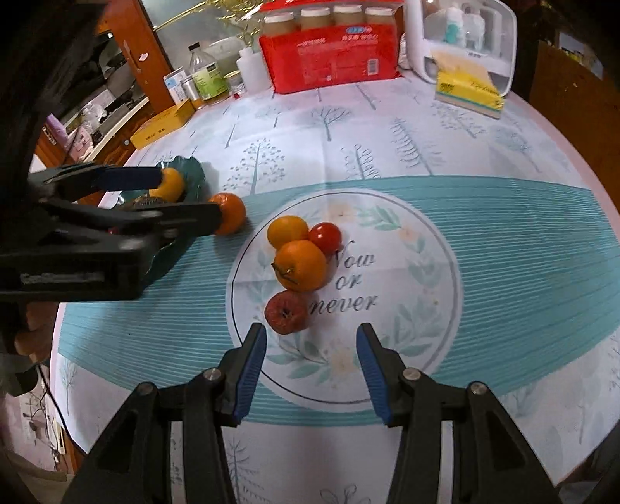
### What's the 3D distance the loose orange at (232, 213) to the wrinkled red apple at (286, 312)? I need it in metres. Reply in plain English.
Going straight from the loose orange at (232, 213) to the wrinkled red apple at (286, 312) covers 0.113 m.

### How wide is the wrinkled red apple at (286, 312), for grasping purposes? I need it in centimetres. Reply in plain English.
To fit around the wrinkled red apple at (286, 312), the fingers should spread 3.2 cm.

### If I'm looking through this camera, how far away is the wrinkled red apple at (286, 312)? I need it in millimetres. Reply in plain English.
Relative to the camera, the wrinkled red apple at (286, 312) sits at a depth of 161 mm.

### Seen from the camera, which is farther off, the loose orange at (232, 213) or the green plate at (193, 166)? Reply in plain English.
Seen from the camera, of the loose orange at (232, 213) and the green plate at (193, 166) the further one is the green plate.

